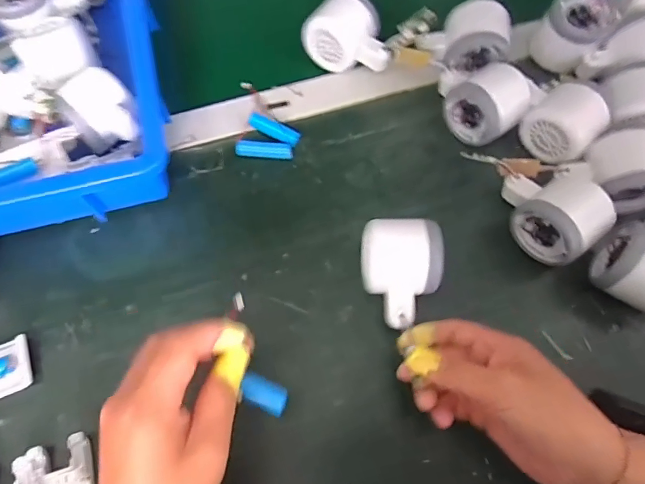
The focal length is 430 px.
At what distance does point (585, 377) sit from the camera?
0.342m

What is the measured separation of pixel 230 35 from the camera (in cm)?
65.6

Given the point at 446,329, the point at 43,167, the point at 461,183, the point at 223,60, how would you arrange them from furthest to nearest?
the point at 223,60 → the point at 461,183 → the point at 43,167 → the point at 446,329

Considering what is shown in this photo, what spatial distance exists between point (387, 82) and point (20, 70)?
13.33 inches

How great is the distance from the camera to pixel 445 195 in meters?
0.401

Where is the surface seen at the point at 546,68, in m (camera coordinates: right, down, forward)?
(0.227, -0.176, 0.444)

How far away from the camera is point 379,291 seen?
1.108ft

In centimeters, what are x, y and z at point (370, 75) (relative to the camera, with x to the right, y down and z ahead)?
(4.9, -17.0, 44.4)

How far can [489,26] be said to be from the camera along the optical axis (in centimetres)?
41.3

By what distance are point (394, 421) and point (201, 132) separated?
1.022ft

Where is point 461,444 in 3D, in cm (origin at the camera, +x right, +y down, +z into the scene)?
(10.4, 15.2, 32.1)

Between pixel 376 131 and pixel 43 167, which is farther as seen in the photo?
pixel 376 131

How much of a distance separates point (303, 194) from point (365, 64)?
0.501 feet

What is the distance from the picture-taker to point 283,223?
1.263ft

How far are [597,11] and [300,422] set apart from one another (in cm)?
46.0

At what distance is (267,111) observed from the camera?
42.7 centimetres

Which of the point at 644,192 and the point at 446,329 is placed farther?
the point at 644,192

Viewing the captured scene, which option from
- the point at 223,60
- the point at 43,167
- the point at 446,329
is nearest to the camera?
the point at 446,329

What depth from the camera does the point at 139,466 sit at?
0.210 m

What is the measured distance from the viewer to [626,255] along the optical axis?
33.2cm

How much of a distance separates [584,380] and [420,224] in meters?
0.182

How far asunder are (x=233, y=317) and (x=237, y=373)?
0.112 feet

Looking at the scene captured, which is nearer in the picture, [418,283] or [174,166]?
[418,283]
